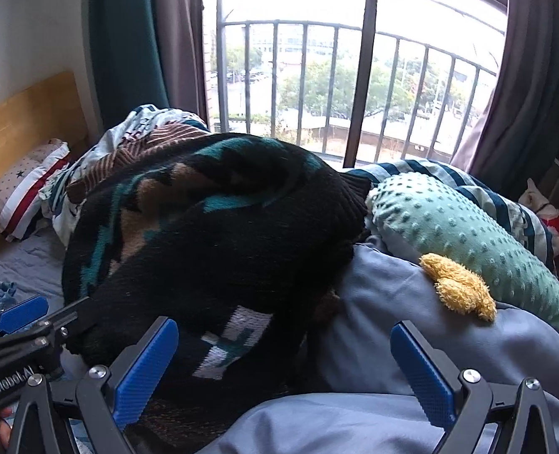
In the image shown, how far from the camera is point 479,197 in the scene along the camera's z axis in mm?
478

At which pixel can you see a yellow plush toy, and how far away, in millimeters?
[460,283], 174 millimeters

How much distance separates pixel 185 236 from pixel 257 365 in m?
0.134

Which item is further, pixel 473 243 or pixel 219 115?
pixel 219 115

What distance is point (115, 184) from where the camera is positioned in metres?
0.283

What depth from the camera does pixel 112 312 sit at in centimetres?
16.3

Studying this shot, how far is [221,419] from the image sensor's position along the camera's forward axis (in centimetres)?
20.8

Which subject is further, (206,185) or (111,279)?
(206,185)

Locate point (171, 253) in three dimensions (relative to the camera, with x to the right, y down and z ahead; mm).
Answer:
(-89, 21, 200)

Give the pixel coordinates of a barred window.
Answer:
[343,77]

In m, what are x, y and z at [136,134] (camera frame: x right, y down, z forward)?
(-0.355, -0.235, 0.543)

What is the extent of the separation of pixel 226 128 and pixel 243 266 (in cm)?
128.9

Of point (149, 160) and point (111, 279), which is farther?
point (149, 160)

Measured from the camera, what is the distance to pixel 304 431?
0.133 m

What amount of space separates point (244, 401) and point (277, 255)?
5.97 inches

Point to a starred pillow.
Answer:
[25, 190]

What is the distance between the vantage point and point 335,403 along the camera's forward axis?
165 millimetres

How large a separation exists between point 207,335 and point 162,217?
0.423 feet

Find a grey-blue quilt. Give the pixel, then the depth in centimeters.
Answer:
(385,371), 18.2 centimeters

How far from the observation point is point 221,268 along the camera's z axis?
0.659ft

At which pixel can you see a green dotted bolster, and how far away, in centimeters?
[468, 236], 21.5 centimeters

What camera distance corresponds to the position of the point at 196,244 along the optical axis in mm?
207

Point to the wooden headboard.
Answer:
(4, 136)
